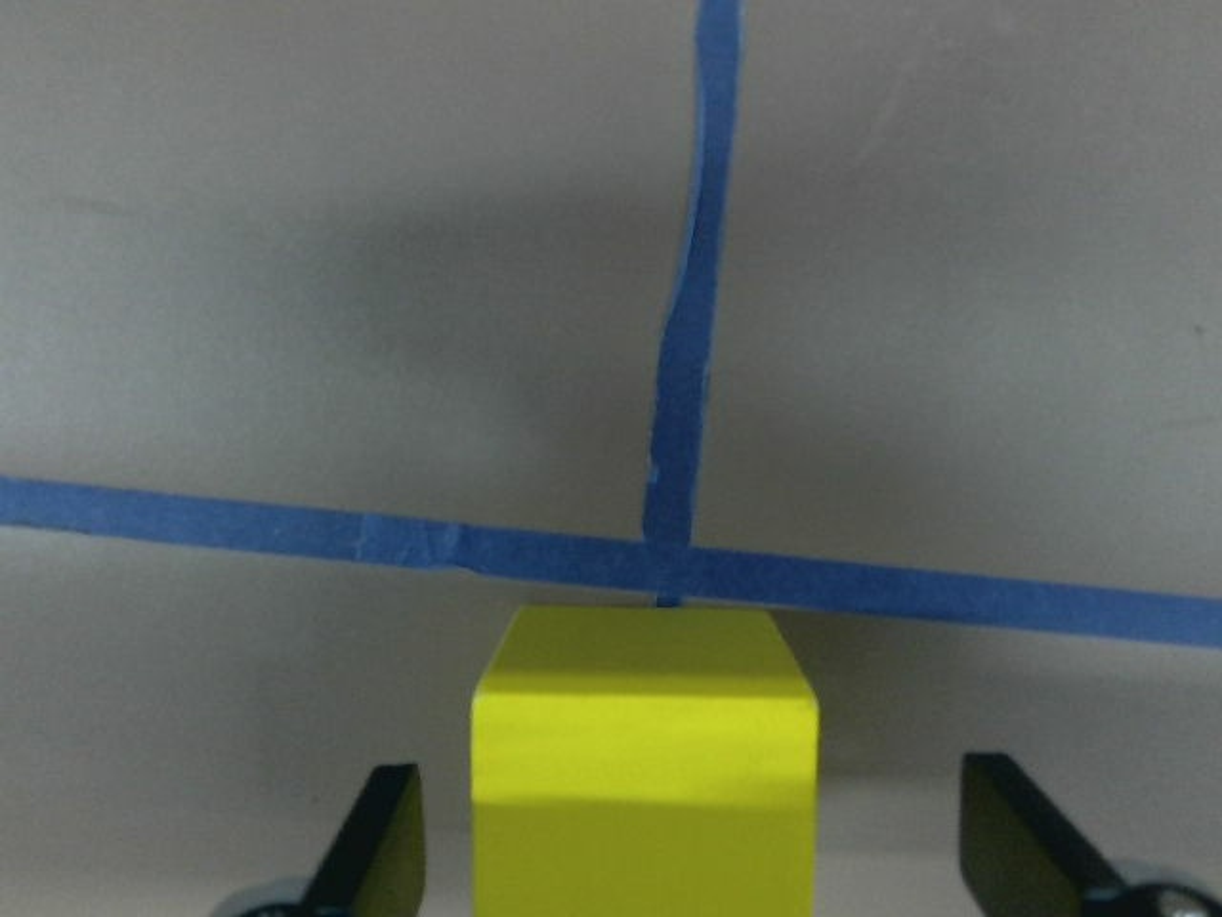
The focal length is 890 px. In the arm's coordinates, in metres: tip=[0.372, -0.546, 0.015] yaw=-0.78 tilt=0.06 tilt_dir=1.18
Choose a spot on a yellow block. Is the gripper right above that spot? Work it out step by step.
Yellow block: pixel (646, 753)
Where the gripper would land: (684, 779)
Gap right in the picture ~ -0.006 m
Gap up in the picture ~ 0.018 m
Picture right, in the arm's axes = (cos(yaw), sin(yaw)) = (cos(-0.78), sin(-0.78)) = (0.711, -0.703)
Picture up, in the arm's axes = (-sin(yaw), cos(yaw)) = (0.703, 0.711)
Move = gap right * picture right + gap up * picture up = -0.006 * (0.711, -0.703) + 0.018 * (0.703, 0.711) = (0.008, 0.017) m
Target = tip + move = (0.372, -0.546) + (0.008, 0.017) = (0.380, -0.529) m
Distance to move = sqrt(0.008**2 + 0.017**2) = 0.019 m
Lined up (within 0.02 m)? 0.019 < 0.02, so yes
